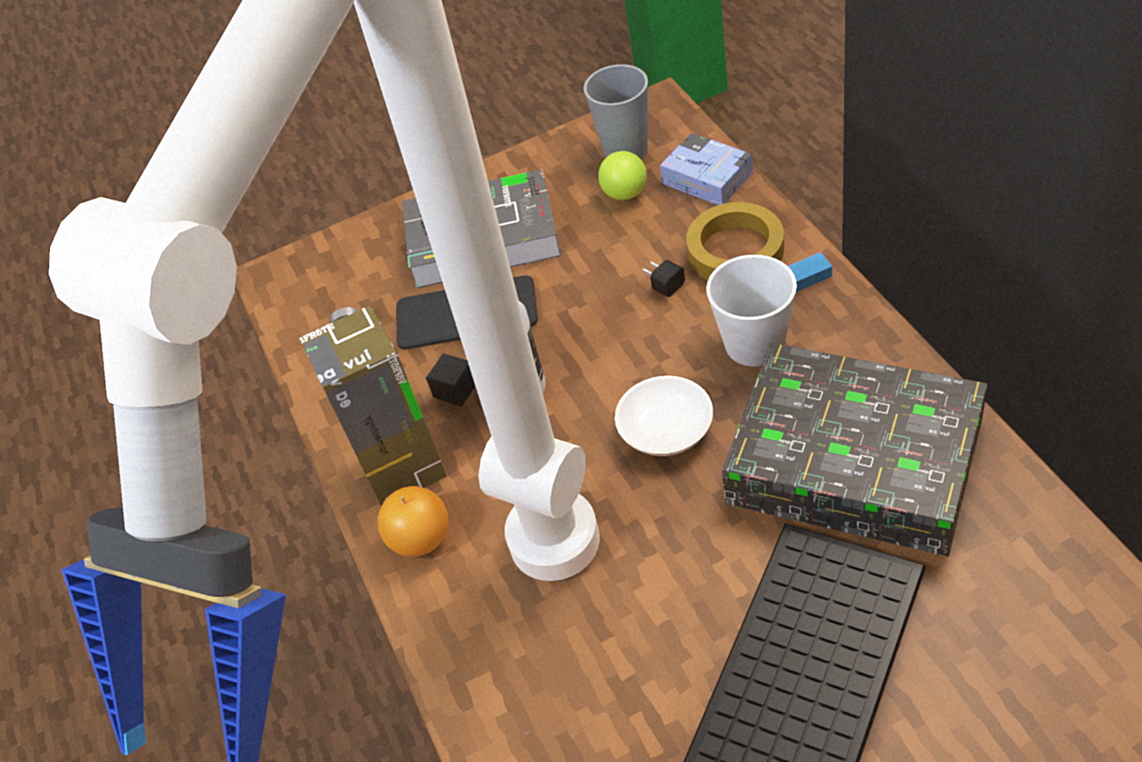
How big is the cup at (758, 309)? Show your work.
Physical span ≈ 9.7 cm
Endpoints: (740, 256), (770, 343)
Apparent span = sqrt((770 - 740)^2 + (343 - 256)^2) = 92 px
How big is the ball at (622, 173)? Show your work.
Physical span ≈ 5.4 cm
Endpoints: (622, 152), (622, 199)
Apparent span = 199 - 152 = 47 px
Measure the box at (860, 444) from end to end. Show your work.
Physical span ≈ 20.9 cm
Endpoints: (743, 416), (969, 470)
Apparent span = sqrt((969 - 743)^2 + (470 - 416)^2) = 232 px
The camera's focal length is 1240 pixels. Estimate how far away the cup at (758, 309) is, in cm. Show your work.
Distance from the camera = focal length * physical span / apparent span = 1240 * 9.7 / 92 = 130.7 cm
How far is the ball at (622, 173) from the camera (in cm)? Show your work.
Distance from the camera = focal length * physical span / apparent span = 1240 * 5.4 / 47 = 142.5 cm
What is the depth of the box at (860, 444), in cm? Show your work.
Distance from the camera = focal length * physical span / apparent span = 1240 * 20.9 / 232 = 111.7 cm
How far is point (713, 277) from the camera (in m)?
1.257
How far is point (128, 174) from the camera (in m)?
2.943
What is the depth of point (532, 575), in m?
1.160
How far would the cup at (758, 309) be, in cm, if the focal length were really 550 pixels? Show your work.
Distance from the camera = focal length * physical span / apparent span = 550 * 9.7 / 92 = 58.0 cm
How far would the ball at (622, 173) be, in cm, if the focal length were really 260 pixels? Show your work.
Distance from the camera = focal length * physical span / apparent span = 260 * 5.4 / 47 = 29.9 cm
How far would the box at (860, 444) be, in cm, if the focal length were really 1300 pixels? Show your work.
Distance from the camera = focal length * physical span / apparent span = 1300 * 20.9 / 232 = 117.1 cm
